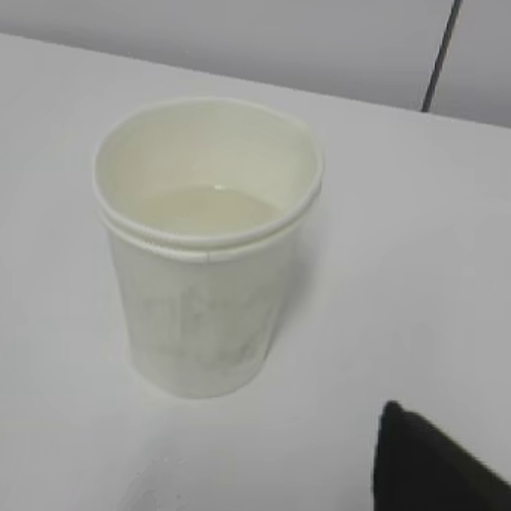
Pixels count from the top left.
gap fingertips the faint wet trace seen at 160,480: 5.4 inches
